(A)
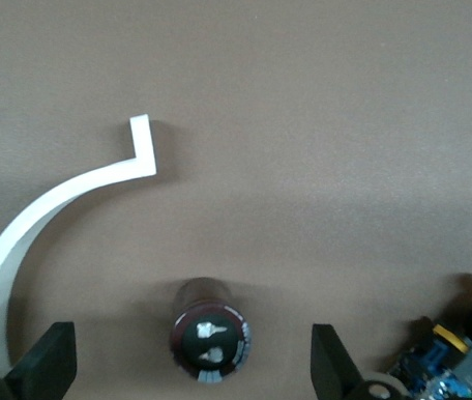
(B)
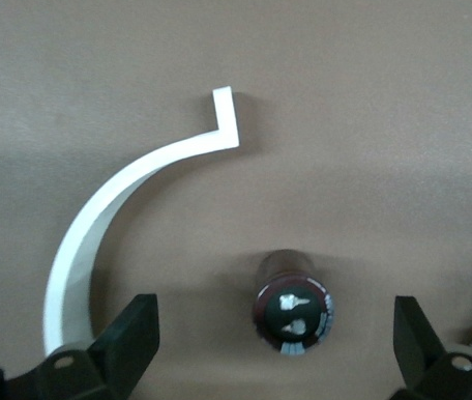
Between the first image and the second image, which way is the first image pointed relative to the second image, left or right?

right

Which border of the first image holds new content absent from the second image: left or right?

right

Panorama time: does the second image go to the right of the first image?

no

